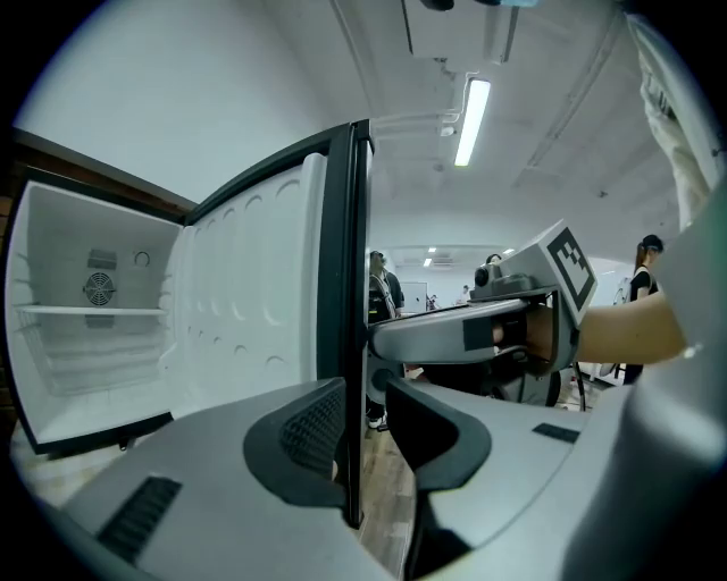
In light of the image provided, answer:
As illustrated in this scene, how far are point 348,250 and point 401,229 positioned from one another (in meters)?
3.048

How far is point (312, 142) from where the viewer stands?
0.122m

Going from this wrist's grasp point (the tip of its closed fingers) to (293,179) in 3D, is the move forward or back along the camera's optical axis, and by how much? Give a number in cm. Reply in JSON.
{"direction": "forward", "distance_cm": 2.0}

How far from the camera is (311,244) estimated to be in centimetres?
12.0

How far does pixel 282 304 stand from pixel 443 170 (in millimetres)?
2870

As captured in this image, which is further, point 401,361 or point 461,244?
point 461,244

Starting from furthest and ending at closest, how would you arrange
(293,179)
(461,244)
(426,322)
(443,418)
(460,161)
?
(461,244), (460,161), (293,179), (426,322), (443,418)

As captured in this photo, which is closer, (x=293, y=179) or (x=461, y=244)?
(x=293, y=179)

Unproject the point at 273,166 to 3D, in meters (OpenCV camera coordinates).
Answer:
(-0.091, -0.124, 0.133)

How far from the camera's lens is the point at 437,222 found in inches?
106.73

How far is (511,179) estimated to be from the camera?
2.041 meters

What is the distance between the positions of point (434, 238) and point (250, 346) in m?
3.075

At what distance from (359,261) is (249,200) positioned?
0.140 m

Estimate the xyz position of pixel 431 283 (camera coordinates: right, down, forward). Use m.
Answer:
(1.611, -0.237, 4.106)

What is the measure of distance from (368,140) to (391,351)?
16.5cm

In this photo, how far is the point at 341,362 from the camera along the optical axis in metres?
0.109

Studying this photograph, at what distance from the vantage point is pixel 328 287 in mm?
114

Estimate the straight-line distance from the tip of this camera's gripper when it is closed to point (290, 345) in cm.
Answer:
7.0

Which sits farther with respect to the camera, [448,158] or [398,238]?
[398,238]

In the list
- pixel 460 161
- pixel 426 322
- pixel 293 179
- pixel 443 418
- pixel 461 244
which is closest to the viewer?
pixel 443 418

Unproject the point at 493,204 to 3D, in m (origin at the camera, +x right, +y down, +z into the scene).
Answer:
(2.193, -1.518, 2.370)

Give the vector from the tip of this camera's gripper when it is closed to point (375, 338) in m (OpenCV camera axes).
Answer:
(-0.002, -0.023, 0.002)

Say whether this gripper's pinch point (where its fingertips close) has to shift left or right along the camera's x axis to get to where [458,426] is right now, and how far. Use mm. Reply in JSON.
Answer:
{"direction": "right", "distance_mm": 30}

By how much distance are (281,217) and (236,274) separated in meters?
0.072

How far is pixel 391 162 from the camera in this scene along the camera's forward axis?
2.136m

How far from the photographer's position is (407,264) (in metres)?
4.220

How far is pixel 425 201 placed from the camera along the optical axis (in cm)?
270.3
